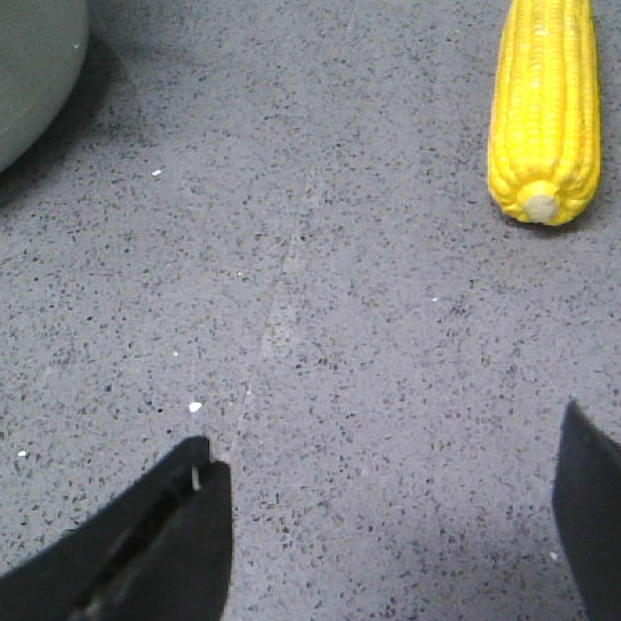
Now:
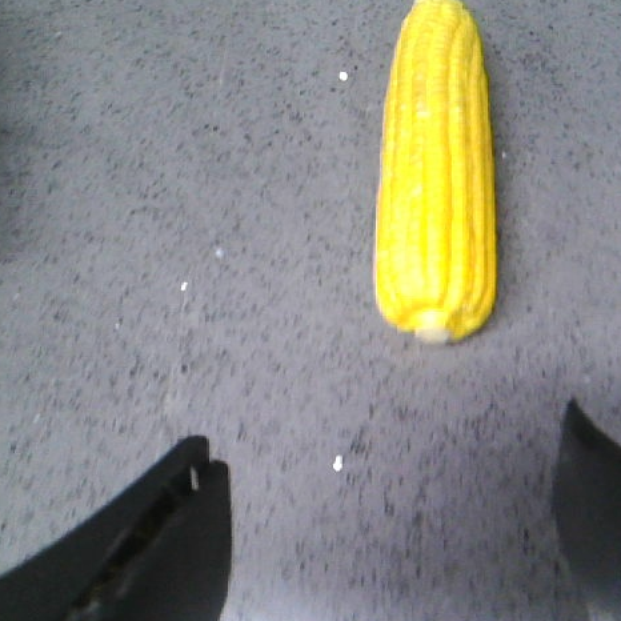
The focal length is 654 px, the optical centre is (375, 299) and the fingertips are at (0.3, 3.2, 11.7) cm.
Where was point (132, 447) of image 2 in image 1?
[254, 291]
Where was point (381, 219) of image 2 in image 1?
[498, 112]
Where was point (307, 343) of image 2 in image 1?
[415, 226]
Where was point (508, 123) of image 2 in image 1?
[606, 74]
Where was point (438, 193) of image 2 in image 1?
[555, 86]
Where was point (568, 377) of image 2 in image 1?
out of view
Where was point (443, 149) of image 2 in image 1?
[559, 56]
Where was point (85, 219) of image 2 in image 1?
[224, 120]
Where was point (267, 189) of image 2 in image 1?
[385, 109]
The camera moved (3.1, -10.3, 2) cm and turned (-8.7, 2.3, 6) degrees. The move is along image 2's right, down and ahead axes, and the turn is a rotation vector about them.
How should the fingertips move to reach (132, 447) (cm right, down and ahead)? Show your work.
Same point in image 1: (254, 291)
Lens distortion: small
Corrected for the turn = (254, 291) rotated by (8.7, -2.3, -6) degrees = (220, 205)
Disparity in y = 205 − 447 = -242 px
Pixels from centre = 205 − 299 = -94 px
Depth = (focal length × move down − pixels from centre × move ahead) ÷ disparity = (654 × (-10.3) − (-94) × 2) ÷ (-242) = (-6736.2 − (-188)) ÷ (-242) = -6548.2 ÷ (-242) = 27.1 cm
Right of the camera = (x − centre x) × depth ÷ focal length = (132 − 375) × 27.1 ÷ 654 = -10.1 cm
Down from the camera = (y − centre y) × depth ÷ focal length = (447 − 299) × 27.1 ÷ 654 = 6.1 cm
From the fingertips = (right, down, depth) − fingertips = (-10.1, 6.1, 27.1) − (0.3, 3.2, 11.7) = (-10.4, 2.9, 15.4) cm
Would closing now pinch that exact spot? no
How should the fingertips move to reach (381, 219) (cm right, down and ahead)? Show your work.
Same point in image 1: (498, 112)
Lens distortion: small
Corrected for the turn = (498, 112) rotated by (8.7, -2.3, -6) degrees = (451, -11)
Disparity in y = -11 − 219 = -230 px
Pixels from centre = -11 − 299 = -310 px
Depth = (focal length × move down − pixels from centre × move ahead) ÷ disparity = (654 × (-10.3) − (-310) × 2) ÷ (-230) = (-6736.2 − (-620)) ÷ (-230) = -6116.2 ÷ (-230) = 26.6 cm
Right of the camera = (x − centre x) × depth ÷ focal length = (381 − 375) × 26.6 ÷ 654 = 0.2 cm
Down from the camera = (y − centre y) × depth ÷ focal length = (219 − 299) × 26.6 ÷ 654 = -3.3 cm
From the fingertips = (right, down, depth) − fingertips = (0.2, -3.3, 26.6) − (0.3, 3.2, 11.7) = (-0.1, -6.5, 14.9) cm
Would closing now pinch that exact spot? no
